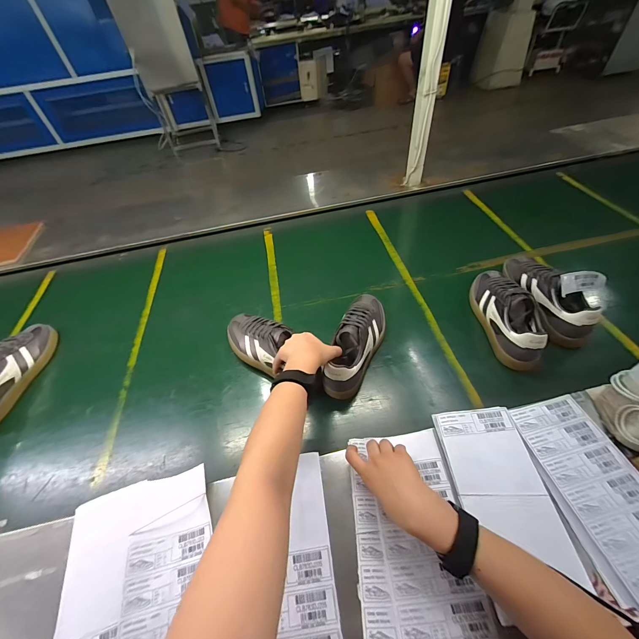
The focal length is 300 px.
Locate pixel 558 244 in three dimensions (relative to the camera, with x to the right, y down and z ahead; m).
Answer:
(0.946, -0.298, 1.187)

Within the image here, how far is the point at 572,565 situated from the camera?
1.237ft

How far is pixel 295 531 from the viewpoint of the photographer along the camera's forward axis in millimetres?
430

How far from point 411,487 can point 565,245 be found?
1.248 metres

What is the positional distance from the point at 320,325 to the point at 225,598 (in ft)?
1.744

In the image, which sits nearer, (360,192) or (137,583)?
(137,583)

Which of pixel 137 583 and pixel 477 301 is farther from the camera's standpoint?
pixel 477 301

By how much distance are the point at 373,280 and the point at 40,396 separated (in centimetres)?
84.2

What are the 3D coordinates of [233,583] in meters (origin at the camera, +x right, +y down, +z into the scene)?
(-0.061, 0.187, 0.212)

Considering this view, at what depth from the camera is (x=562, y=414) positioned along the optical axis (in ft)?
1.633

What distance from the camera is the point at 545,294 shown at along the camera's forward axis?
637 mm

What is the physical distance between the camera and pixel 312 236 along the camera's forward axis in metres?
0.945

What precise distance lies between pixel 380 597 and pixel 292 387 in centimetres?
27.9

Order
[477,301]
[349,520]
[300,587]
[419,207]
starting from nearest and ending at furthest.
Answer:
1. [300,587]
2. [349,520]
3. [477,301]
4. [419,207]

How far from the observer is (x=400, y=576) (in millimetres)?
387

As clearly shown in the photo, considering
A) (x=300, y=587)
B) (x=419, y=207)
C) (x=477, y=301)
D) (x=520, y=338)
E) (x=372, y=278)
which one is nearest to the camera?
(x=300, y=587)

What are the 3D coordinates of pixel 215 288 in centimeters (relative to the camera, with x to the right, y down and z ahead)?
(-28.9, -8.7, 83.7)

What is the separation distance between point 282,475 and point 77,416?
55.4 centimetres

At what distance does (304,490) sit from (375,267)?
56.5cm

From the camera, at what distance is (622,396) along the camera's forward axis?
46.3 centimetres

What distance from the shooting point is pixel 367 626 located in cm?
35.8

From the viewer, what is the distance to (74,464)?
0.554 meters

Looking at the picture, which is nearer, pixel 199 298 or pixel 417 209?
pixel 199 298
